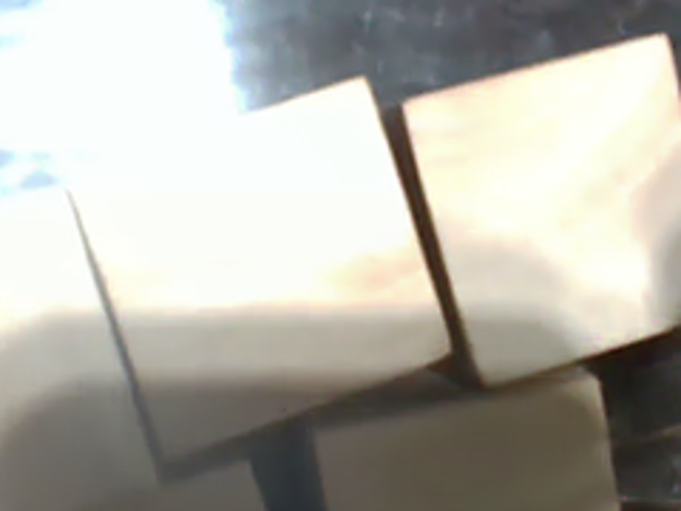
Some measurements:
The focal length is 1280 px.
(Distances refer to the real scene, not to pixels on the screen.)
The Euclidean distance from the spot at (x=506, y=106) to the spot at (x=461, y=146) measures 1 centimeter.
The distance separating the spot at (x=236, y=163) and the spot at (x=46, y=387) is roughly 5 centimeters.
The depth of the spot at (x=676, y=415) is 27 centimeters.
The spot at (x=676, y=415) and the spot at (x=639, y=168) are 8 centimeters apart.
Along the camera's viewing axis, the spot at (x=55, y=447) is 20 centimeters out.
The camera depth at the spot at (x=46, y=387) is 20 centimeters.
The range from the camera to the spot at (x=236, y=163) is 20 centimeters.
